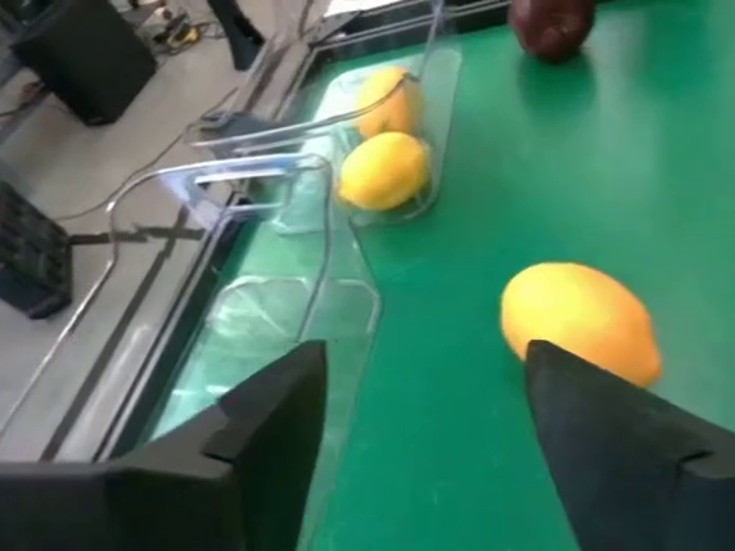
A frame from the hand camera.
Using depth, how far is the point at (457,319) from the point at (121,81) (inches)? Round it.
137
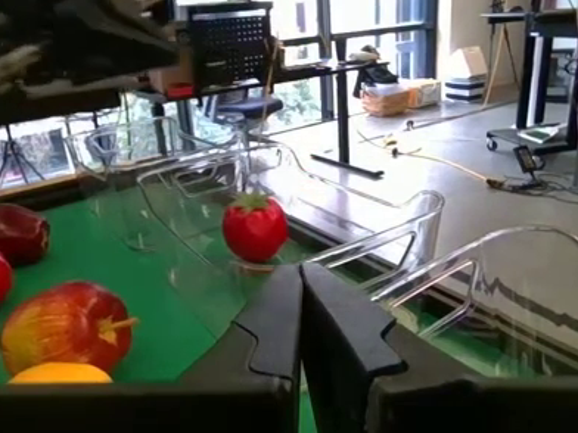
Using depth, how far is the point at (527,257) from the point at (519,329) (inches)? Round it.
82
